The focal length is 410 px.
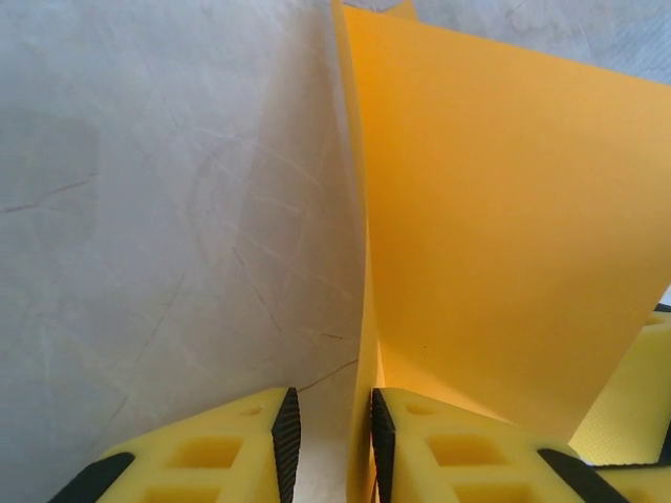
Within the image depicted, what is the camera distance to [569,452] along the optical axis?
62 millimetres

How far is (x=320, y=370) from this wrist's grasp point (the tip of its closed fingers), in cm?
1.0

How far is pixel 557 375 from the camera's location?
0.117 m

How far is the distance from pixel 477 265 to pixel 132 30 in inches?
3.56

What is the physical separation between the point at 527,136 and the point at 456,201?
0.022 meters

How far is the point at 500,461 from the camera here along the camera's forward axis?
0.062 meters

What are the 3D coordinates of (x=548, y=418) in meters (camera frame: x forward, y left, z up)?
(0.122, -0.065, -0.049)

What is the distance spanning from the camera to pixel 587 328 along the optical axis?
112mm

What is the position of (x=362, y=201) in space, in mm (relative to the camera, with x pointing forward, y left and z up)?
(101, -8, 13)

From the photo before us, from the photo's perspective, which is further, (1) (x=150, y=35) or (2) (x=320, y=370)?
(2) (x=320, y=370)

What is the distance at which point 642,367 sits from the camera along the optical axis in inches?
4.73

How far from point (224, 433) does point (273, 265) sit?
0.110 feet

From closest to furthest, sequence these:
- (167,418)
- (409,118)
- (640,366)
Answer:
(167,418) → (409,118) → (640,366)

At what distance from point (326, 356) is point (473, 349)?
0.141 feet

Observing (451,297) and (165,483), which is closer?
(165,483)

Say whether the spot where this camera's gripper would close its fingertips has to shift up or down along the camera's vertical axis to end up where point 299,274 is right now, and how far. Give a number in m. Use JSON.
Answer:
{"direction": "up", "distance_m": 0.031}

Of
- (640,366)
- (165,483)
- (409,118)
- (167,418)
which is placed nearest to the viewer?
(165,483)

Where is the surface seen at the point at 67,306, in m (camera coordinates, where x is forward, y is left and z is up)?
(0.065, 0.041, -0.008)

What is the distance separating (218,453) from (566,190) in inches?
3.81

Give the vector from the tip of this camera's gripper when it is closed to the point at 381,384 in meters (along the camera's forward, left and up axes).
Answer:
(0.021, -0.013, -0.001)

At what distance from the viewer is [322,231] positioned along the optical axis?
9.4 centimetres

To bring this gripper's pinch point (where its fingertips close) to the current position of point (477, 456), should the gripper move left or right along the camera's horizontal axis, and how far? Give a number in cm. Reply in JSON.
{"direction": "right", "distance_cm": 2.4}

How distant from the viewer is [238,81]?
77mm

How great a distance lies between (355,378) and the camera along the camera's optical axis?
0.348 feet

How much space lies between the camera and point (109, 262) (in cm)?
6.8

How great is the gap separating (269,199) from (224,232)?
1.2cm

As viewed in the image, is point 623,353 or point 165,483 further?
point 623,353
